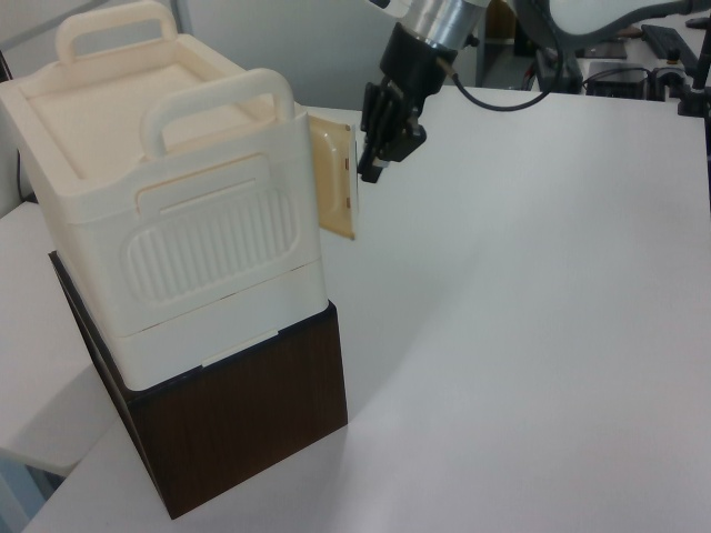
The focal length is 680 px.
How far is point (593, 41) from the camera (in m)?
0.63
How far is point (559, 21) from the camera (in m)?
0.61
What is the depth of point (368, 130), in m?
0.81
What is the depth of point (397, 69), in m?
0.73
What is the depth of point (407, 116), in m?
0.75
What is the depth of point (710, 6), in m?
0.63
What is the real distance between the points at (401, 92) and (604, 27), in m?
0.23
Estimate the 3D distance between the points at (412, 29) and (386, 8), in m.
0.04
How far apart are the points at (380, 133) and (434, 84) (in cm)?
8.3
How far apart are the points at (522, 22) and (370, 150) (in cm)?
24.7
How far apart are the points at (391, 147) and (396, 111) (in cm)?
4.1
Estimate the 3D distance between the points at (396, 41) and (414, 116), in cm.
8.1
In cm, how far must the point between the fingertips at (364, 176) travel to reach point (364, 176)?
1.7
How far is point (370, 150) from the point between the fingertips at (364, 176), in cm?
3.2
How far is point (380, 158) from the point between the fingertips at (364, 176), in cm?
4.4
